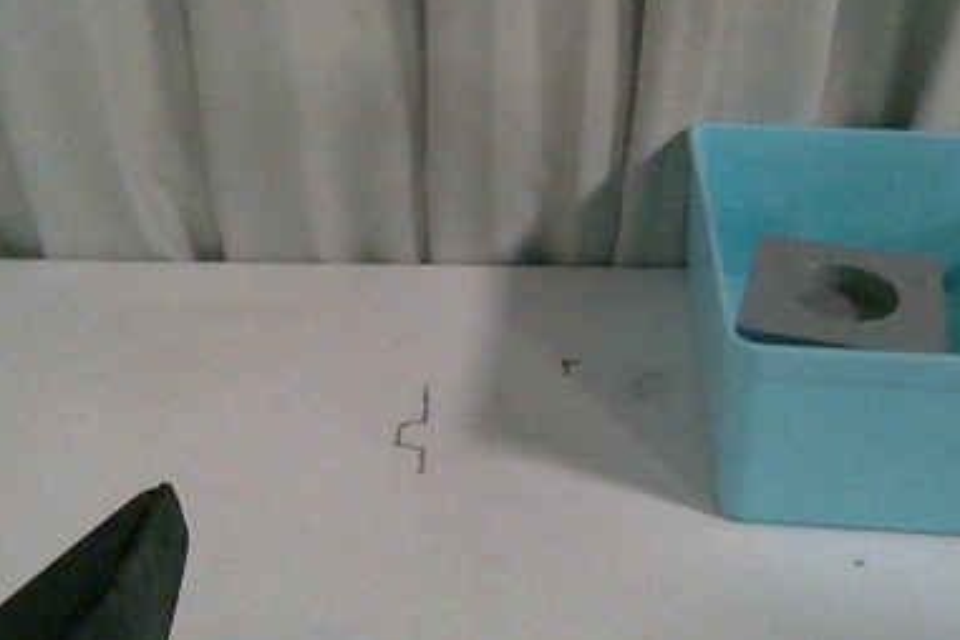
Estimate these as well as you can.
right of the claw: the box at column 920, row 442? Answer in JSON. Answer: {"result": true}
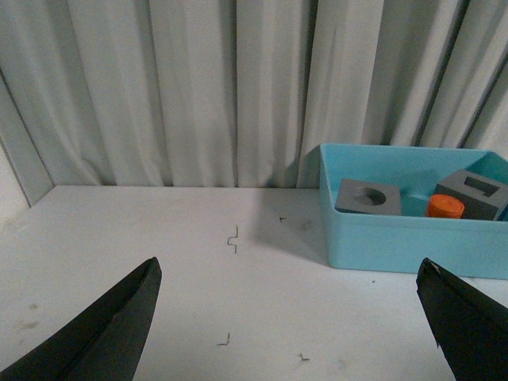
right of the claw: the recessed cube at column 366, row 198? Answer in JSON. Answer: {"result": true}
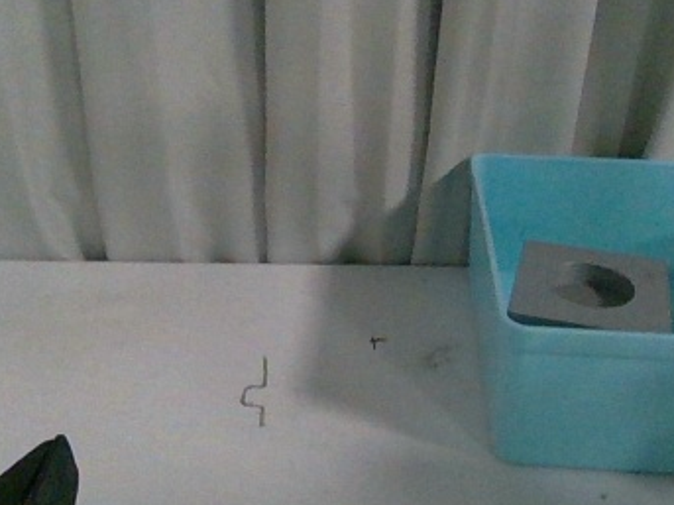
right of the claw: the recessed cube at column 570, row 285? Answer in JSON. Answer: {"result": true}
